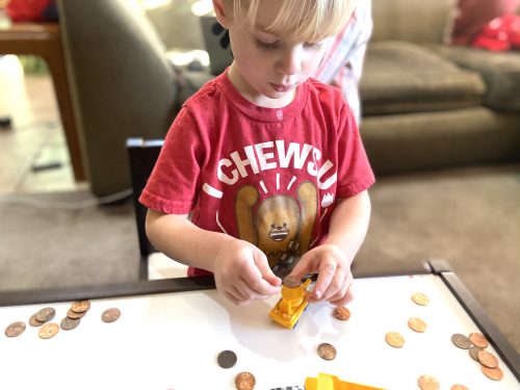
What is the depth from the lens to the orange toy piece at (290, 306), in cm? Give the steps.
Edges: (307, 278), (284, 328)
True span parallel to the image plane ≈ 6.5 cm
Apparent span = sqrt((307 - 284)^2 + (328 - 278)^2) = 55 px
Focal length ≈ 450 px
Distance = focal length * true span / apparent span = 450 * 6.5 / 55 = 53.2 cm
